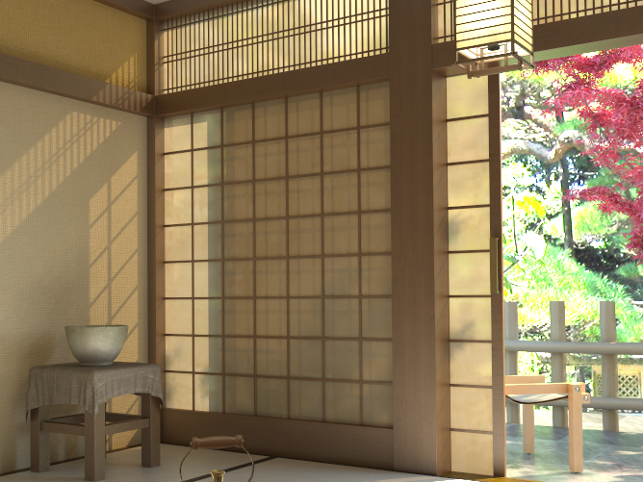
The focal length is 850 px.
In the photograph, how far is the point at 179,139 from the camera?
19.1 feet

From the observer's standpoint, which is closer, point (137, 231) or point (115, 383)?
point (115, 383)

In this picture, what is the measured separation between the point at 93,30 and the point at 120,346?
2.10 m

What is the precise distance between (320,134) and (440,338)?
145 cm

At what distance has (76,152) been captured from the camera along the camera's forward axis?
5.30 m

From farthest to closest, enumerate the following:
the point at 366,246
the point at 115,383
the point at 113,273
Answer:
the point at 113,273
the point at 366,246
the point at 115,383

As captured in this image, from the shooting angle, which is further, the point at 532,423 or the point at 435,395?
the point at 532,423

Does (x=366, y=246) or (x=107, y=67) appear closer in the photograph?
(x=366, y=246)

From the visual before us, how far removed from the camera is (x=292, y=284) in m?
5.29

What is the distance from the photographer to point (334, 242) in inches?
203

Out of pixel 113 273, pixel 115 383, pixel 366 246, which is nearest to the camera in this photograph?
pixel 115 383

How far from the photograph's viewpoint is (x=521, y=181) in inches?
417

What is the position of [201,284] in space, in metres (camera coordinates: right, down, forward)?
(-0.80, 0.29, 5.66)

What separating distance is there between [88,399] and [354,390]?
1546 millimetres

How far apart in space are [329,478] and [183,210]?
2.17m

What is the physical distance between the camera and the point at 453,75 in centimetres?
492

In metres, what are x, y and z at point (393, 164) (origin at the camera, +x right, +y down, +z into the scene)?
(0.40, -0.43, 4.86)

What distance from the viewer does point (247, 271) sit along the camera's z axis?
5.47 m

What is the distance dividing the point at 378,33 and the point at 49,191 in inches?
85.6

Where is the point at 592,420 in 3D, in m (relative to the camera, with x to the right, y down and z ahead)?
(2.53, 1.69, 8.05)

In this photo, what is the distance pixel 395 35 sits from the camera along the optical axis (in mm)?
4899

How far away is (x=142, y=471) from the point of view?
469cm

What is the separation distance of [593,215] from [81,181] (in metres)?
6.91
